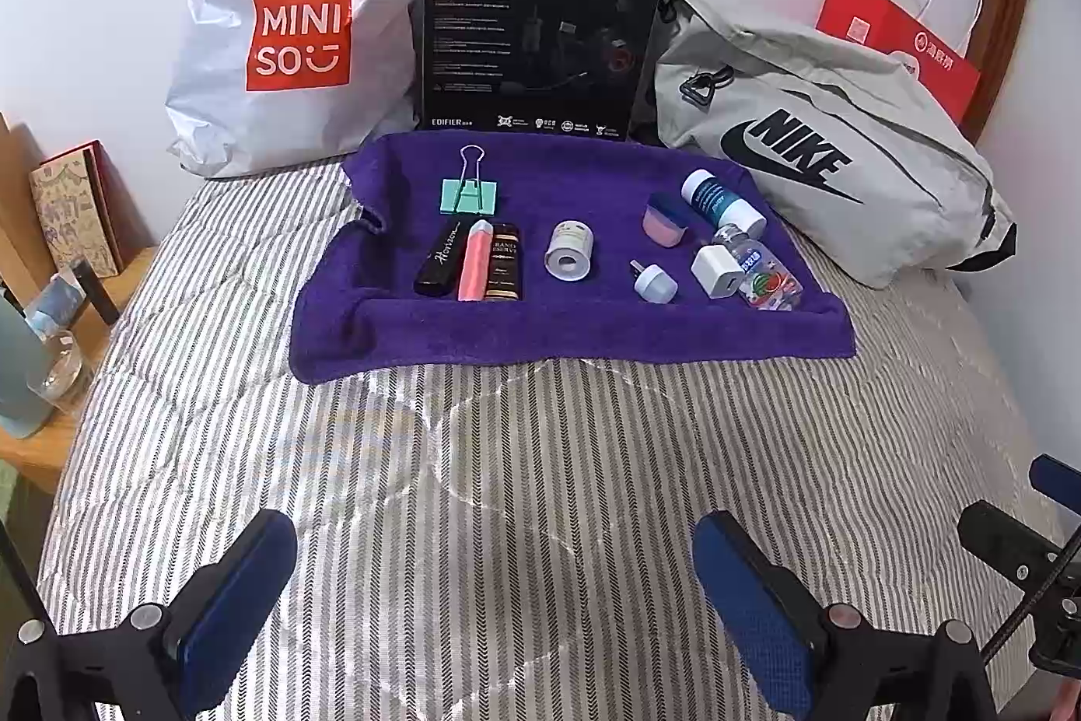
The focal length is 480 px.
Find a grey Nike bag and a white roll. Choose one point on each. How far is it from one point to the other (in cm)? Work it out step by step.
Grey Nike bag: at (814, 141), depth ≈ 31.6 cm
White roll: at (569, 250), depth ≈ 29.7 cm
Difference across the image ≈ 26.8 cm
Depth difference = 31.6 − 29.7 = 1.9 cm
Total distance = √(difference across the image² + depth difference²) = √(26.8² + 1.9²) = 26.9 cm
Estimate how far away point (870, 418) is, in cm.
27.0
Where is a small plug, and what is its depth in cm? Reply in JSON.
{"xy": [655, 283], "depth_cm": 29.3}
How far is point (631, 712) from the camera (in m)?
0.170
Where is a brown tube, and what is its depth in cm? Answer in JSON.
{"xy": [505, 262], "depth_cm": 30.7}
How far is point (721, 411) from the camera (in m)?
0.268
